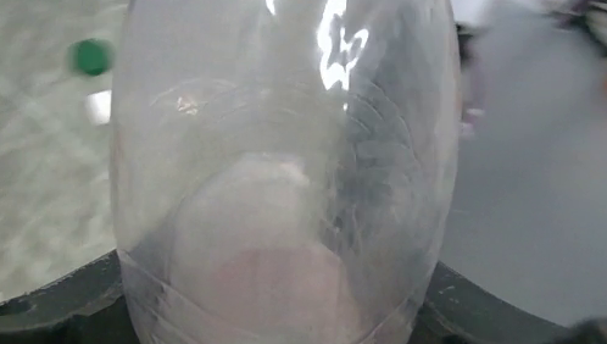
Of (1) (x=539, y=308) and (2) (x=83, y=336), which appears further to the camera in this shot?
(1) (x=539, y=308)

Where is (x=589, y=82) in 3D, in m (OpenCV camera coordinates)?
(0.426, -0.134, 0.774)

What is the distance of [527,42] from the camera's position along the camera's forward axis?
2.525 feet

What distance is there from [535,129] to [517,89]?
6.4 centimetres

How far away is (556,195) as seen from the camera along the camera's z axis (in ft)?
2.15

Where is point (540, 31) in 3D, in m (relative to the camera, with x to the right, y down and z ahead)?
(0.363, -0.215, 0.792)

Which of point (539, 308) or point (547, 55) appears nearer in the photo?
point (539, 308)

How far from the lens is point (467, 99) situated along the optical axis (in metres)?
0.68

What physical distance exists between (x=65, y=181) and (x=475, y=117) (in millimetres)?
484

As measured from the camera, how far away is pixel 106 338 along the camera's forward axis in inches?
2.90

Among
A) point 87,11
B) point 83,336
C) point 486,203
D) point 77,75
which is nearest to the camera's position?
point 83,336

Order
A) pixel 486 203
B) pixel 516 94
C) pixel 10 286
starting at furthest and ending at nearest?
1. pixel 516 94
2. pixel 486 203
3. pixel 10 286

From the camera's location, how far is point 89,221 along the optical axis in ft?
1.55

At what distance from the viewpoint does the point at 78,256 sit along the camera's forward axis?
1.503 feet

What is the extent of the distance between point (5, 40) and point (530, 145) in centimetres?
62.3

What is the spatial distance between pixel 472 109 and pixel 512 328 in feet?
2.10

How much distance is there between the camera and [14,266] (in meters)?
0.44

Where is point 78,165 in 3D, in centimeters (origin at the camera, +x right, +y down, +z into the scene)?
(-21.0, -0.6, 49.2)

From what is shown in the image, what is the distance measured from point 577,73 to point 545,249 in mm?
311

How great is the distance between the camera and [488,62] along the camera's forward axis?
72.3 cm

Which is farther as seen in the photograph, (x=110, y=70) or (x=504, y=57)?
(x=504, y=57)

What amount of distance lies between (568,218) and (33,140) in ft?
1.98

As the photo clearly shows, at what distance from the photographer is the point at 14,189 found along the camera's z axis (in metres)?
0.47
